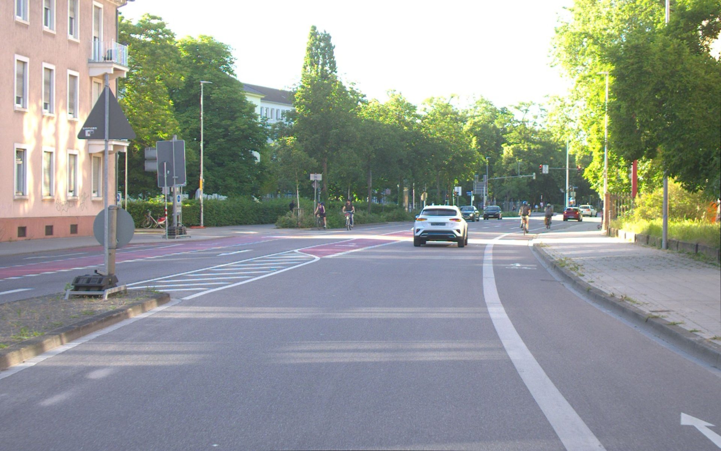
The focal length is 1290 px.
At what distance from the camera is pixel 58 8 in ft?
173

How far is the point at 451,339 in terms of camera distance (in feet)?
48.5

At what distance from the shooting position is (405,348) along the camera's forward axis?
13643 mm

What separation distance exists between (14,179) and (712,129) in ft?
94.9

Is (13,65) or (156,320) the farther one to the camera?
(13,65)

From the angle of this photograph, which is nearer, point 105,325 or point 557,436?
point 557,436

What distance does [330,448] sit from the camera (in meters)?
8.04

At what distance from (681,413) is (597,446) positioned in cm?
178

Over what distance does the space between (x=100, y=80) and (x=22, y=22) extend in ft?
28.6

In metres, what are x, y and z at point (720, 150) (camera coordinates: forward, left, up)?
(28.41, -8.01, 1.54)

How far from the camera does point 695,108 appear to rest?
92.2 ft

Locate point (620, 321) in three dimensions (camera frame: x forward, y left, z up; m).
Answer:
(18.40, -3.75, -1.42)

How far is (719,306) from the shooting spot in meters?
18.7

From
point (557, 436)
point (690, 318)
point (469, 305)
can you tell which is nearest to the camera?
point (557, 436)

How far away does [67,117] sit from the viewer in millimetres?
53360

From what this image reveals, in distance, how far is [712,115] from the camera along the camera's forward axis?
27.9 metres

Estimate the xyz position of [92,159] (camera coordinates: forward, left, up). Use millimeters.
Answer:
(56473, 11659, 2674)

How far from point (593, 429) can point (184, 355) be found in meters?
4.77

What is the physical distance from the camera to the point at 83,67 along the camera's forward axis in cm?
5522

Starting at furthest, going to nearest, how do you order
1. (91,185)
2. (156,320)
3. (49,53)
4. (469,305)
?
(91,185) → (49,53) → (469,305) → (156,320)

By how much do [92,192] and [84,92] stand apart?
14.2 feet

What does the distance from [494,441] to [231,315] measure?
8.55 m

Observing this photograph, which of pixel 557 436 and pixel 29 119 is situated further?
pixel 29 119
